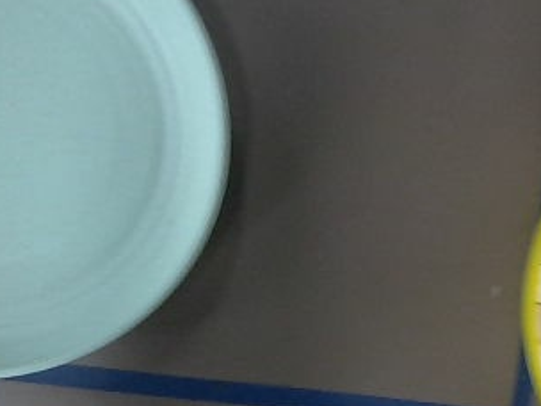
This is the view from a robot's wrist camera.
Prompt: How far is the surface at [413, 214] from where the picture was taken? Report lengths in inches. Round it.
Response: 15

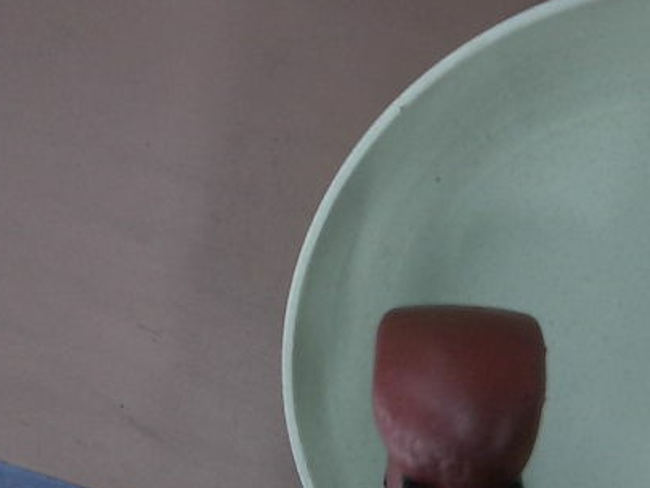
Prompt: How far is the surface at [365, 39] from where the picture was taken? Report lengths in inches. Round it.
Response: 8

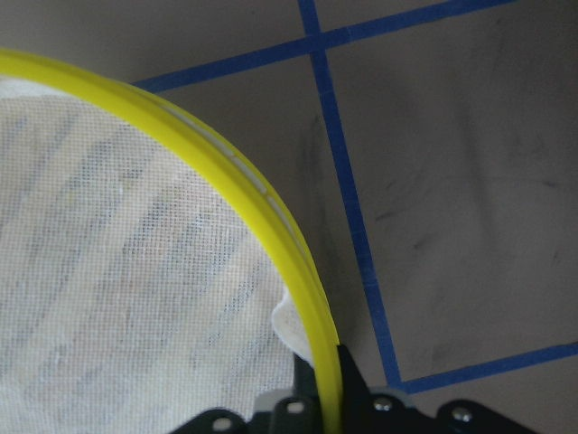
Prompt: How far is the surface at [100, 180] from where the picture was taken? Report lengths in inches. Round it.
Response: 6

